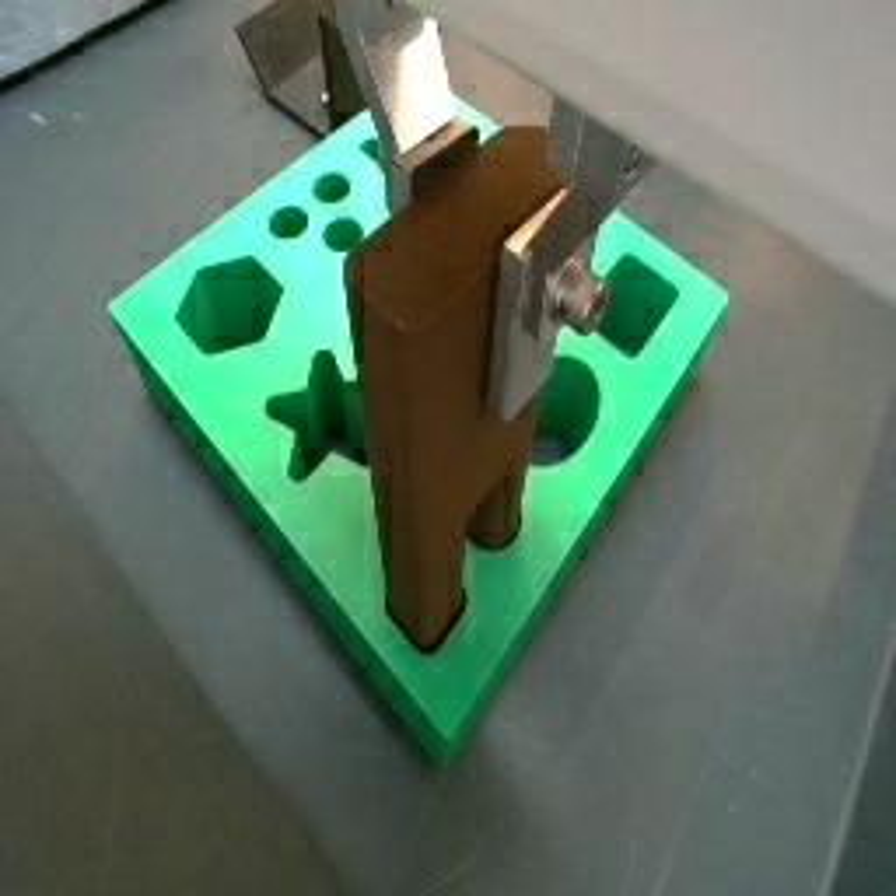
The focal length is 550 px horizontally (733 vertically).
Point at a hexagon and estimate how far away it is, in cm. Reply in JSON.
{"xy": [229, 309], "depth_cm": 30.3}
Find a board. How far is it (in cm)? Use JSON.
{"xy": [211, 369], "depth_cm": 25.5}
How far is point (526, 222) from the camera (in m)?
0.126
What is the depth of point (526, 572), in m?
0.219
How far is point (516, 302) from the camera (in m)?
0.129
